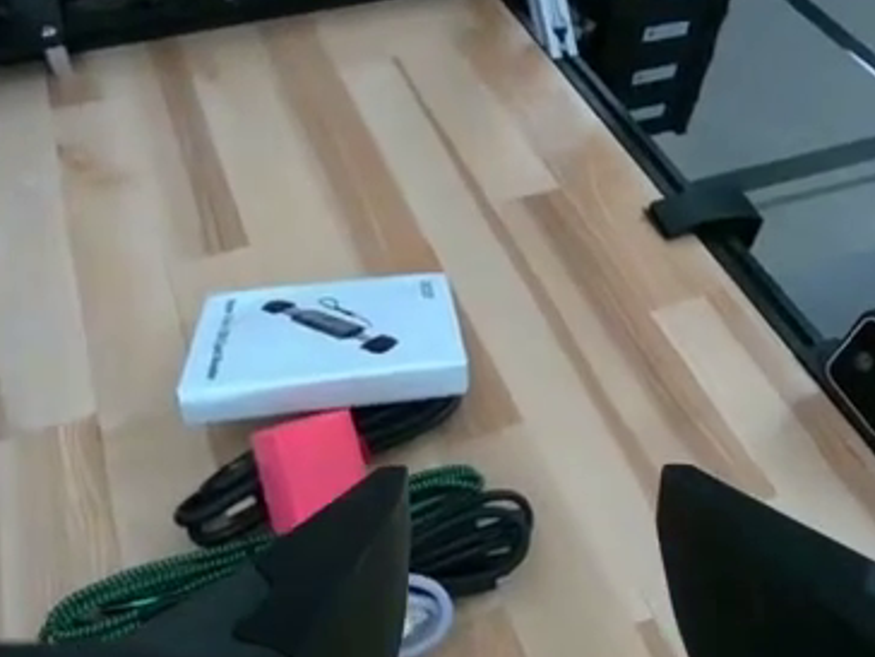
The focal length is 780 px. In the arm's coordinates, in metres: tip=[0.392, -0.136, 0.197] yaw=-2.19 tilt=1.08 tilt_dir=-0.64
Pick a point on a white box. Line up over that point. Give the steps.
White box: at (304, 347)
Going straight down, the gripper lands: below the image
Error right in the image ≈ -0.075 m
Error up in the image ≈ 0.166 m
Image right, in the arm's axes = (cos(yaw), sin(yaw)) = (cos(-2.19), sin(-2.19)) = (-0.580, -0.814)
Image up, in the arm's axes = (-sin(yaw), cos(yaw)) = (0.814, -0.580)
Move = error right × image right + error up × image up = -0.075 × (-0.580, -0.814) + 0.166 × (0.814, -0.580) = (0.179, -0.035) m
New position = tip + move = (0.392, -0.136) + (0.179, -0.035) = (0.571, -0.171) m
Distance to move = √(0.179² + (-0.035)²) = 0.182 m
Lined up already (within 0.02 m)? 0.182 ≥ 0.02, so no
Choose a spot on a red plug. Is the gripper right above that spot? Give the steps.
Red plug: at (308, 451)
Going straight down, the gripper lands: below the image
Error right in the image ≈ -0.063 m
Error up in the image ≈ 0.104 m
Image right, in the arm's axes = (cos(yaw), sin(yaw)) = (cos(-2.19), sin(-2.19)) = (-0.580, -0.814)
Image up, in the arm's axes = (-sin(yaw), cos(yaw)) = (0.814, -0.580)
Move = error right × image right + error up × image up = -0.063 × (-0.580, -0.814) + 0.104 × (0.814, -0.580) = (0.121, -0.009) m
New position = tip + move = (0.392, -0.136) + (0.121, -0.009) = (0.513, -0.145) m
Distance to move = √(0.121² + (-0.009)²) = 0.121 m
Lined up (within 0.02 m)? 0.121 ≥ 0.02, so no
